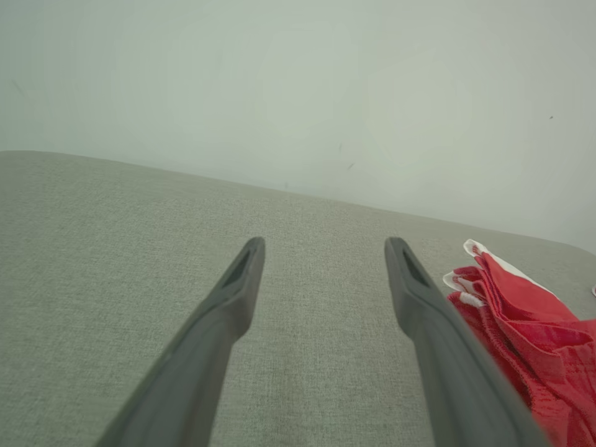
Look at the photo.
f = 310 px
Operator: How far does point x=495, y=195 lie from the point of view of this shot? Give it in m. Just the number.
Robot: 0.633
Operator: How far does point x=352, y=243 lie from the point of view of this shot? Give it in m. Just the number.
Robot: 0.342
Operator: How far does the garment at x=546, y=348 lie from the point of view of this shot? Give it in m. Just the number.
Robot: 0.175
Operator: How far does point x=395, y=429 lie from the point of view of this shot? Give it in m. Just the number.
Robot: 0.192
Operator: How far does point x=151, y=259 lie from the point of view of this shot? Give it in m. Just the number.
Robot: 0.267
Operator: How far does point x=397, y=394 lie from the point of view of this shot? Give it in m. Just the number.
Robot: 0.209
